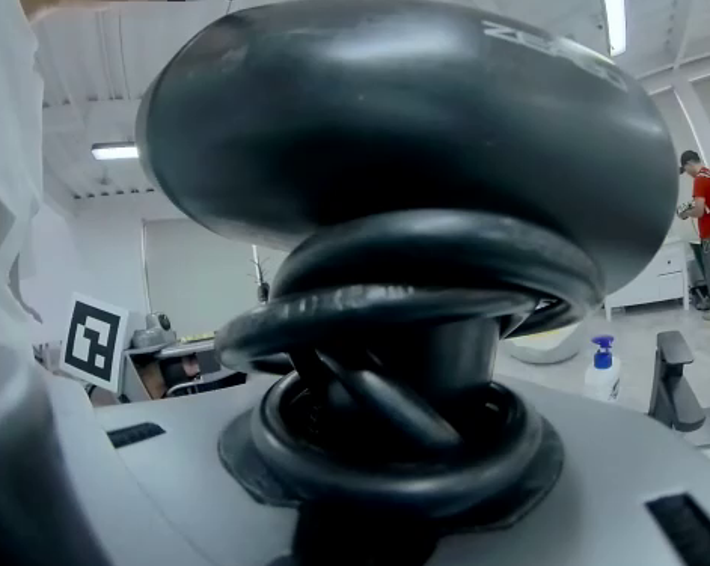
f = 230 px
farther target (the point at x=468, y=240, the point at x=579, y=389) ... point at x=579, y=389
the point at x=575, y=334 vs the point at x=513, y=356 closest ... point at x=575, y=334
the point at x=201, y=241 range from camera (metres) ... 3.26
true distance the point at x=579, y=389 to the point at x=468, y=240 (metres) ... 1.99
